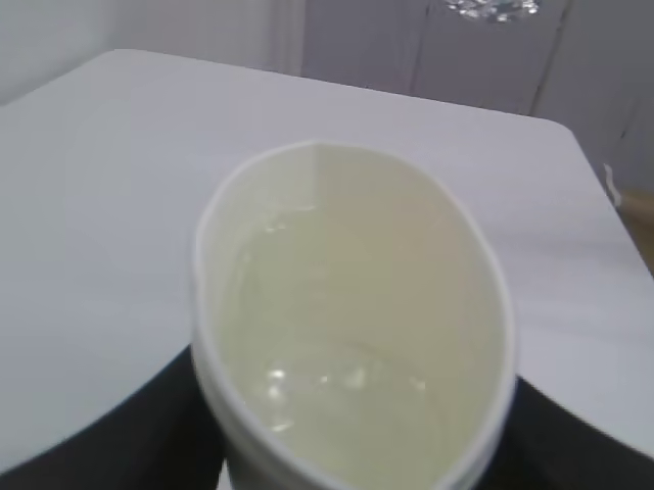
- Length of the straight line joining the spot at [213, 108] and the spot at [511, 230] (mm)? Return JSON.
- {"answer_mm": 330}
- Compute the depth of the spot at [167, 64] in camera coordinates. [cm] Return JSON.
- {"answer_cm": 63.5}
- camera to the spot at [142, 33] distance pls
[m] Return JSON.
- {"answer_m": 0.707}
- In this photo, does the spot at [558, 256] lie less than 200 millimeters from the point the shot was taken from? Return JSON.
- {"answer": false}
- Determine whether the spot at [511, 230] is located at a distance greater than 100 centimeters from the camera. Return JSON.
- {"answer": false}
